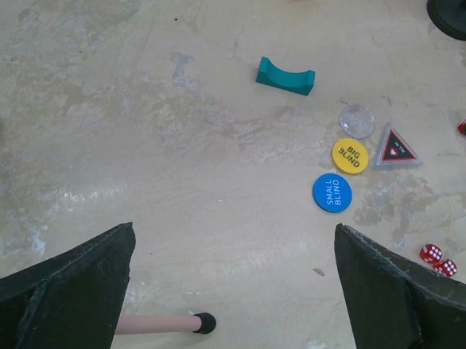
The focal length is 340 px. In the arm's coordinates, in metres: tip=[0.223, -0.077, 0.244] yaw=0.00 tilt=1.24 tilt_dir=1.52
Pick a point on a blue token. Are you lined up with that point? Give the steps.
Blue token: at (332, 191)
Going straight down, the gripper lands at: (206, 281)
Offset right in the image ≈ 0.148 m
Offset up in the image ≈ 0.107 m
Image right, in the arm's axes = (cos(yaw), sin(yaw)) = (cos(0.00), sin(0.00)) = (1.000, 0.000)
Image up, in the arm's axes = (-sin(yaw), cos(yaw)) = (0.000, 1.000)
Move = offset right * image right + offset up * image up = 0.148 * (1.000, 0.000) + 0.107 * (0.000, 1.000) = (0.148, 0.107) m
Target = tip + move = (0.223, -0.077) + (0.148, 0.107) = (0.371, 0.030) m
Distance to move = sqrt(0.148^2 + 0.107^2) = 0.183 m
Lined up (within 0.02 m)? 0.183 >= 0.02, so no
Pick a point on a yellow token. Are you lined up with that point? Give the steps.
Yellow token: at (349, 151)
Going straight down, the gripper lands at: (206, 281)
Offset right in the image ≈ 0.176 m
Offset up in the image ≈ 0.165 m
Image right, in the arm's axes = (cos(yaw), sin(yaw)) = (cos(0.00), sin(0.00)) = (1.000, 0.000)
Image up, in the arm's axes = (-sin(yaw), cos(yaw)) = (0.000, 1.000)
Move = offset right * image right + offset up * image up = 0.176 * (1.000, 0.000) + 0.165 * (0.000, 1.000) = (0.176, 0.165) m
Target = tip + move = (0.223, -0.077) + (0.176, 0.165) = (0.399, 0.088) m
Distance to move = sqrt(0.176^2 + 0.165^2) = 0.241 m
Lined up (within 0.02 m)? 0.241 >= 0.02, so no
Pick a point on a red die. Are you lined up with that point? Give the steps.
Red die: at (431, 251)
Going straight down, the gripper lands at: (206, 281)
Offset right in the image ≈ 0.262 m
Offset up in the image ≈ 0.036 m
Image right, in the arm's axes = (cos(yaw), sin(yaw)) = (cos(0.00), sin(0.00)) = (1.000, 0.000)
Image up, in the arm's axes = (-sin(yaw), cos(yaw)) = (0.000, 1.000)
Move = offset right * image right + offset up * image up = 0.262 * (1.000, 0.000) + 0.036 * (0.000, 1.000) = (0.262, 0.036) m
Target = tip + move = (0.223, -0.077) + (0.262, 0.036) = (0.485, -0.041) m
Distance to move = sqrt(0.262^2 + 0.036^2) = 0.264 m
Lined up (within 0.02 m)? 0.264 >= 0.02, so no
